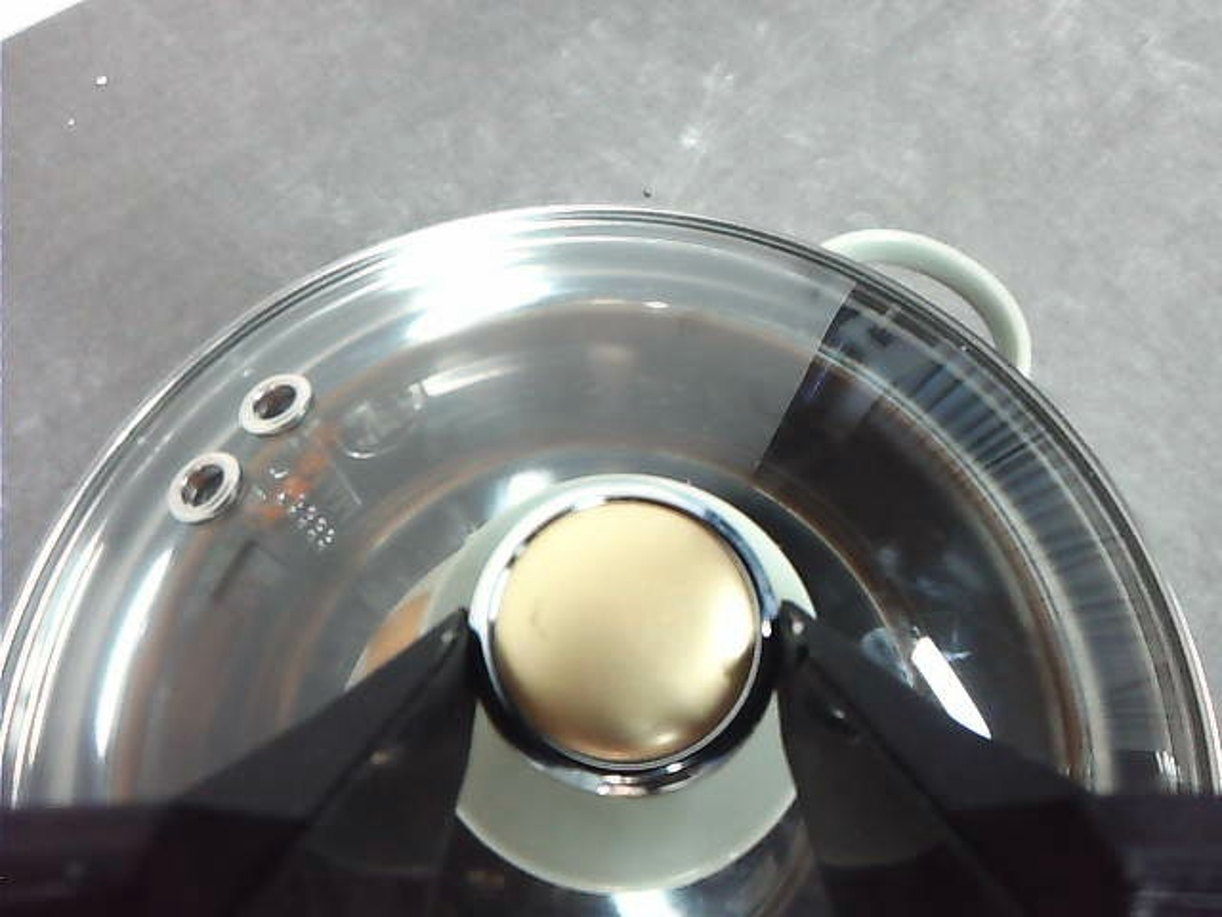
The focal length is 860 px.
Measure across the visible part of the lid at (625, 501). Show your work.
Physical span ≈ 23.6 cm
Opposite edges: (68, 508), (1114, 496)
Apparent span = √((1114 - 68)² + (508 - 496)²) = 1046 px
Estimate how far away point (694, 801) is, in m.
0.136
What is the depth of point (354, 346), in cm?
21.3
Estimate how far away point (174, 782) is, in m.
0.191
